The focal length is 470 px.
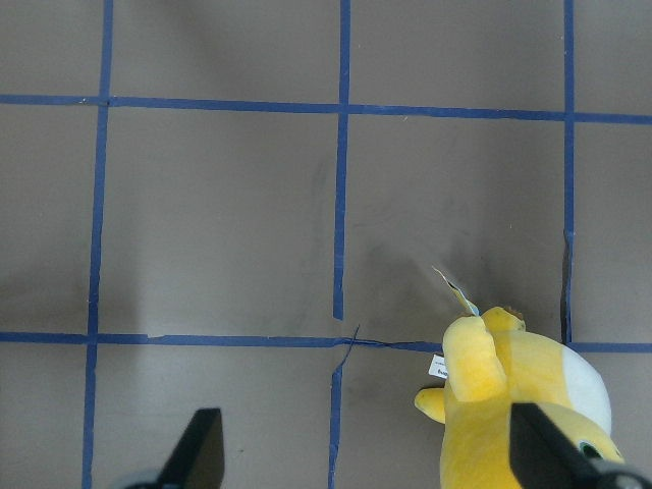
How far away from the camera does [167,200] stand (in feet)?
1.558

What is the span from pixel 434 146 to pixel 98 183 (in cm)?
34.2

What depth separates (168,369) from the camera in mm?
469

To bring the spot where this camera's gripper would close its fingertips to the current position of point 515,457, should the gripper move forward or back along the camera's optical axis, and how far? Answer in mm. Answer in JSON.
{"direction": "back", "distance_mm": 19}

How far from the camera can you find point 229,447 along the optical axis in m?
0.467

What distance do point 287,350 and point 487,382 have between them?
0.203m

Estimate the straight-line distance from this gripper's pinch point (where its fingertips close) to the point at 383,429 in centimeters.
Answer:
33.9

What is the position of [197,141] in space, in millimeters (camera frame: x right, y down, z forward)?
(-132, -106, 478)

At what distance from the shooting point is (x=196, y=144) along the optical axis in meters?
0.478

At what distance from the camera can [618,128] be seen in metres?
0.491

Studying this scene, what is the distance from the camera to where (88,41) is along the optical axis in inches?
18.83

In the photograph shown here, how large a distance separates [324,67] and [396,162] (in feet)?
0.401

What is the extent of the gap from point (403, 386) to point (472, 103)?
29.8cm

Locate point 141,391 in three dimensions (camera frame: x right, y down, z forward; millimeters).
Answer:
(-184, 144, 467)

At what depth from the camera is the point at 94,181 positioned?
0.474m

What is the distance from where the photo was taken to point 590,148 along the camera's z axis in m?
0.490

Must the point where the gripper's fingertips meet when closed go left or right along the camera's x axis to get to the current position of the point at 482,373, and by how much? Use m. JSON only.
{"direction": "right", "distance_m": 0.101}

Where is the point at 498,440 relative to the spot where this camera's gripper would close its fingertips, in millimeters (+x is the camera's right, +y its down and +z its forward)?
(98, 67, 142)

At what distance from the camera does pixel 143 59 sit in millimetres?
479

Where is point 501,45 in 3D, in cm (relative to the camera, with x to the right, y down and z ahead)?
(18.2, -20.9, 49.1)

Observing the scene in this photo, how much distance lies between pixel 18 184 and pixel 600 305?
1.972 feet

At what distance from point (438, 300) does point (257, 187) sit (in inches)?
8.48
